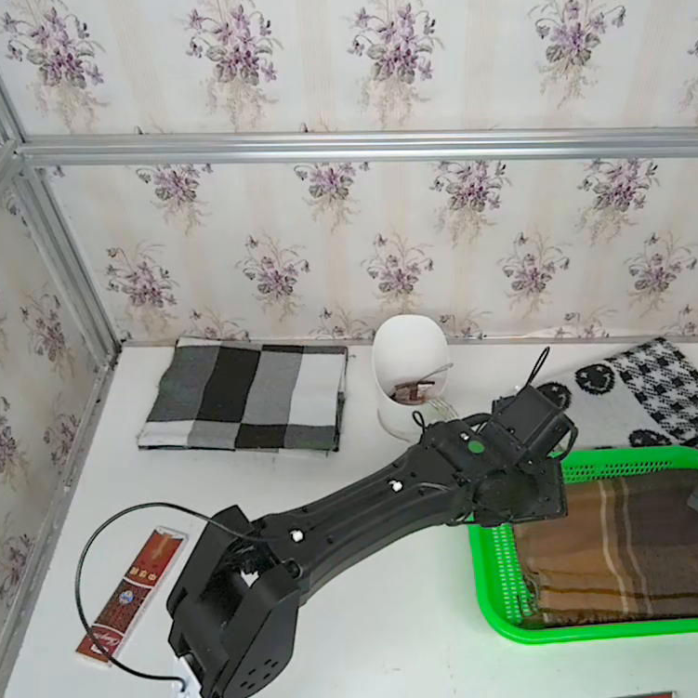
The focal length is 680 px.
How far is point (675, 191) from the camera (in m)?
1.060
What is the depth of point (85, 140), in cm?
96.5
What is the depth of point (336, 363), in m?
1.183
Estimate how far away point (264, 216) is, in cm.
107.4
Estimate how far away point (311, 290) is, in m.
1.183
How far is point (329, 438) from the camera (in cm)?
106.2
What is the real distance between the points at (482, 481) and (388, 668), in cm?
38.7
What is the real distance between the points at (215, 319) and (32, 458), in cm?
38.3
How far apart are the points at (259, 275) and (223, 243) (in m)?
0.080
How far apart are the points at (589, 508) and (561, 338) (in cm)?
41.2
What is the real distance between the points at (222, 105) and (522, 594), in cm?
79.3
